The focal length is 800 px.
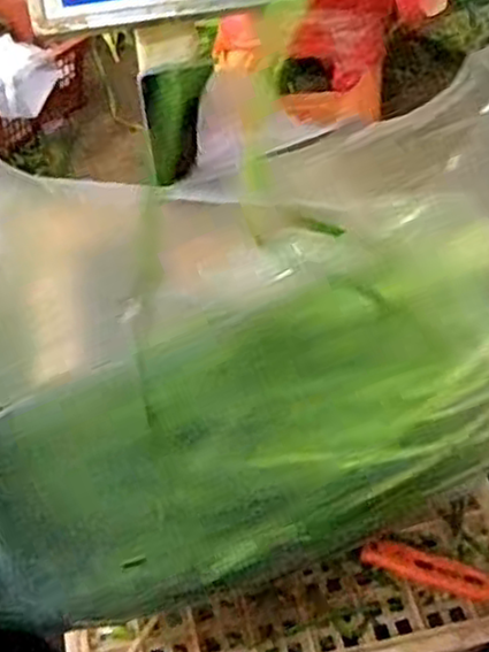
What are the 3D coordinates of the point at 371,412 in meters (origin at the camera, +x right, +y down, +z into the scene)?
(0.088, 0.061, 0.577)

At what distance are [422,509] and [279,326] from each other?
0.811 ft

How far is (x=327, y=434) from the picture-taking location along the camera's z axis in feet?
1.910

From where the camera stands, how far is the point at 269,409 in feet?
1.942

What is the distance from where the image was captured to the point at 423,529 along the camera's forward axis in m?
0.724

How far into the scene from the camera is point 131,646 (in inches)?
25.87

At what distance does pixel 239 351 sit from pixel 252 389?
0.029 meters

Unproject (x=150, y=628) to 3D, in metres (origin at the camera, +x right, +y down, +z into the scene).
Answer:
(-0.079, 0.250, 0.664)

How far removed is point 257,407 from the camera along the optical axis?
1.944 ft

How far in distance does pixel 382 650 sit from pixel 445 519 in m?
0.128

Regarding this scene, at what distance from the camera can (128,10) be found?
26.28 inches

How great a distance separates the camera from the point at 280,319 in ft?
1.946

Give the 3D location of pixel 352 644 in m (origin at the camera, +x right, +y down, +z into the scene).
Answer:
(0.086, 0.257, 0.661)

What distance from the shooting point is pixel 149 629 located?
0.663 m

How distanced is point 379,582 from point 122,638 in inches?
8.63

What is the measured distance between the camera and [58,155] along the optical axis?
4.055 ft
